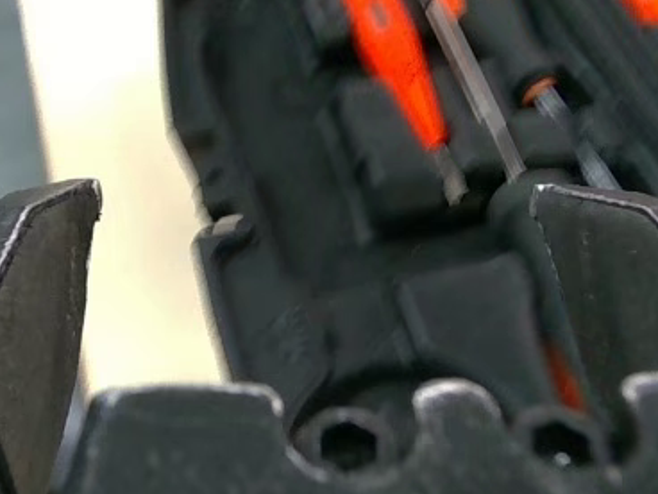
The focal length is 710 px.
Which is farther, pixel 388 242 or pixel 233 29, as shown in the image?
pixel 233 29

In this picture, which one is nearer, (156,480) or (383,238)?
(156,480)

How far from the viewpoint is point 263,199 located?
0.222 metres

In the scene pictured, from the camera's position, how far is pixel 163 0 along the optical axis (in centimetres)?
23.9

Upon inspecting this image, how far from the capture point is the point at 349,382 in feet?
0.595

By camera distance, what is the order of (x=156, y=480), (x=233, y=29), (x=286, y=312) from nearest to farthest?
1. (x=156, y=480)
2. (x=286, y=312)
3. (x=233, y=29)

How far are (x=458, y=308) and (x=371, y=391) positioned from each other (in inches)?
1.22

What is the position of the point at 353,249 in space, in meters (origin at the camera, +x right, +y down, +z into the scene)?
(0.007, 0.000, 0.215)

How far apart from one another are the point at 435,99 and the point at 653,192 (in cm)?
7.0

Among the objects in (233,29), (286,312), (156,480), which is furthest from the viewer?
(233,29)

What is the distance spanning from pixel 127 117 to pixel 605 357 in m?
0.195

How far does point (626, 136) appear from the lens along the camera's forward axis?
222mm

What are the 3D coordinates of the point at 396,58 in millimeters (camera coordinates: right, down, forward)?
(23, -64, 237)

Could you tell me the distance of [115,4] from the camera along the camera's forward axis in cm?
27.5

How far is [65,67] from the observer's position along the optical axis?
0.839 ft

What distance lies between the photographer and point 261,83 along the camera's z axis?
250 mm

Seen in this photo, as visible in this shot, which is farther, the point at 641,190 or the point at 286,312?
the point at 641,190

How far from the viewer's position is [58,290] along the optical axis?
0.081m

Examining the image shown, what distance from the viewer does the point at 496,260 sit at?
19.7cm

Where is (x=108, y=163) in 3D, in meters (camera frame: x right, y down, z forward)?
(-0.074, -0.028, 0.232)

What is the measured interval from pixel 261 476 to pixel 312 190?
181mm

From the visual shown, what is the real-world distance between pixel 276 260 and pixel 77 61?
12.6 cm
